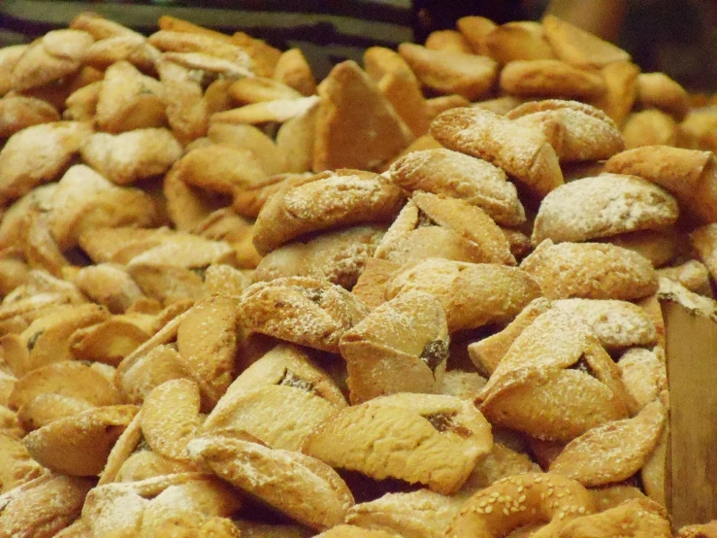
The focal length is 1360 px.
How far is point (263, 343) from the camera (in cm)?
70.8
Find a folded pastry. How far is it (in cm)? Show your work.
Location: (406, 440)
Edges: (309, 438), (491, 442)
Size in the image = √((491 − 309)² + (442 − 438)²) = 182 px
Physical size ≈ 8.0 cm
Distance = focal length × physical size ÷ size in the image = 1360 × 8.0 ÷ 182 = 59.8 cm
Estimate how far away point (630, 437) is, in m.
0.600
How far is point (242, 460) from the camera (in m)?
0.572
